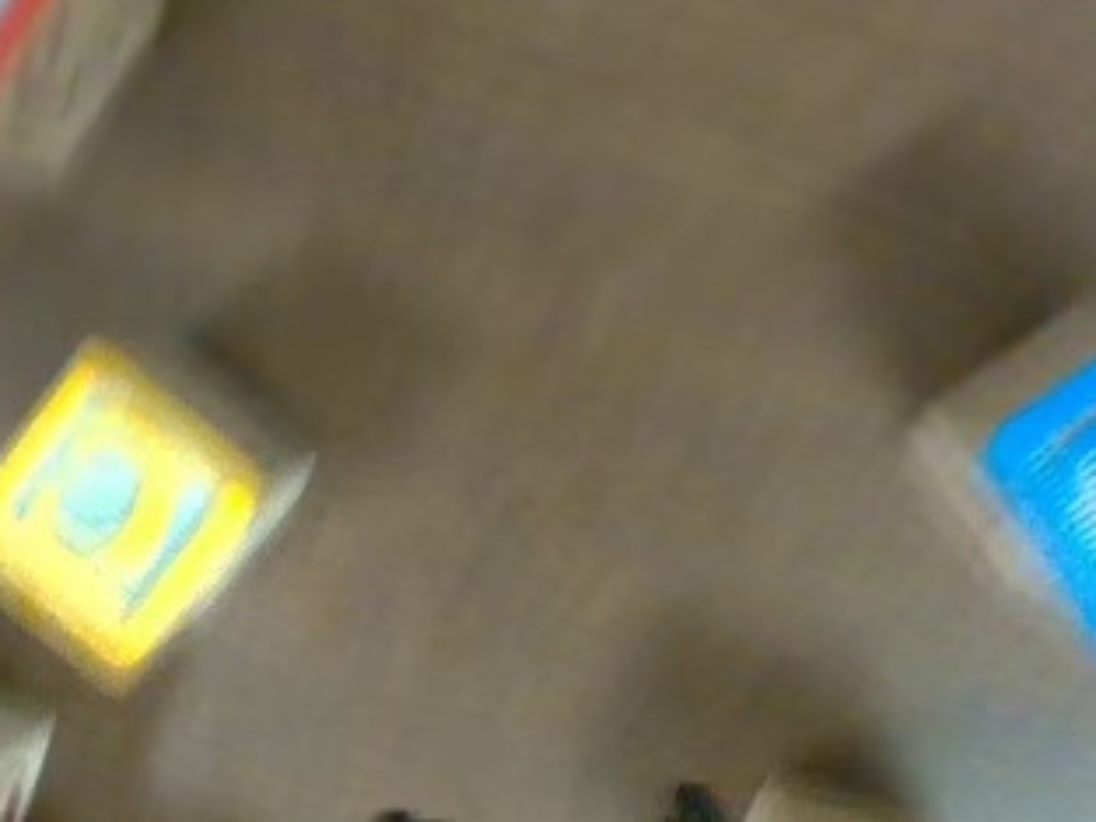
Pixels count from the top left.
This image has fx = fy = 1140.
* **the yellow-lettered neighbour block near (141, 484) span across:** 3.2 cm.
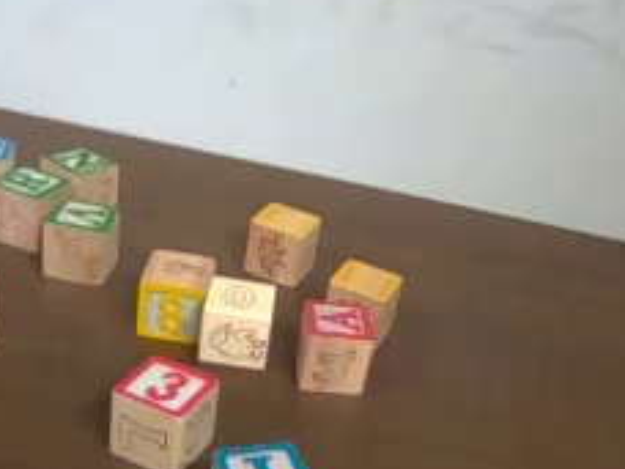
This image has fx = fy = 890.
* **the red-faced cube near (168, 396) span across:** 3.9 cm.
